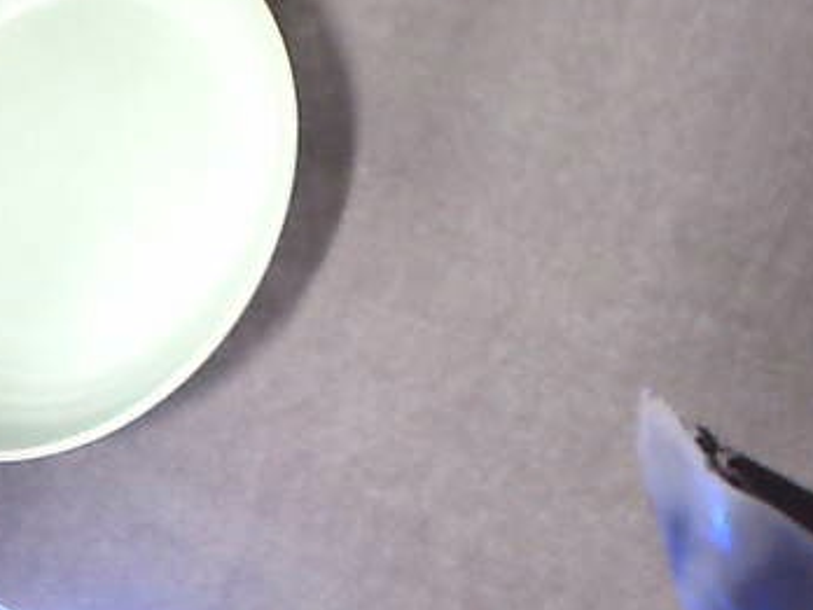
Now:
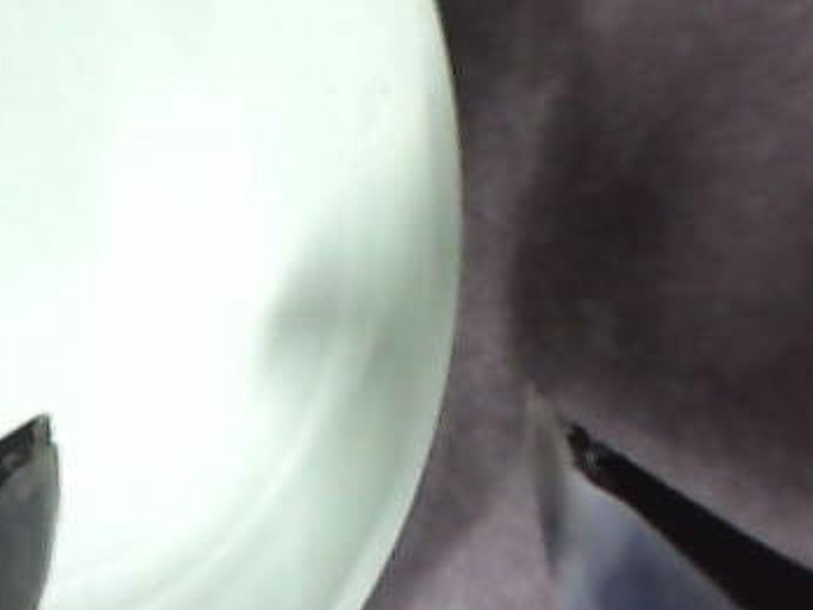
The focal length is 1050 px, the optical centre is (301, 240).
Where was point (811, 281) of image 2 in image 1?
[432, 127]
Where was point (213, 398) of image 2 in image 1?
[202, 224]
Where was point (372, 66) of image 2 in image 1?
[260, 67]
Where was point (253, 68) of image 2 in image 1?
[213, 86]
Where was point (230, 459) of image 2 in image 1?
[211, 246]
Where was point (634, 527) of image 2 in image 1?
on the gripper
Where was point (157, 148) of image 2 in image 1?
[172, 127]
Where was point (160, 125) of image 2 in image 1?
[173, 117]
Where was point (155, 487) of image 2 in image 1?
[177, 271]
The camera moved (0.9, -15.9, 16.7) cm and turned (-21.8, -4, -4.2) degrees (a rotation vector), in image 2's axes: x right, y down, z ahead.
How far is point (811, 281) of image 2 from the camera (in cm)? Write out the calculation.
Same point in image 1: (432, 127)
Lens distortion: small
With the camera's turn undone = (432, 127) rotated by (21.8, 4, 4.2) degrees = (554, -306)
Shift in y = -306 − 281 = -587 px
Pixels from centre = -306 − 240 = -546 px
Depth = (focal length × move down − pixels from centre × move ahead) / shift = (1050 × (-15.9) − (-546) × 16.7) / (-587) = (-16695 − (-9118.2)) / (-587) = -7576.8 / (-587) = 12.9 cm
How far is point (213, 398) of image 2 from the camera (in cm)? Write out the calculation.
Same point in image 1: (202, 224)
Lens distortion: small
With the camera's turn undone = (202, 224) rotated by (21.8, 4, 4.2) degrees = (288, -203)
Shift in y = -203 − 398 = -601 px
Pixels from centre = -203 − 240 = -443 px
Depth = (focal length × move down − pixels from centre × move ahead) / shift = (1050 × (-15.9) − (-443) × 16.7) / (-601) = (-16695 − (-7398.1)) / (-601) = -9296.9 / (-601) = 15.5 cm
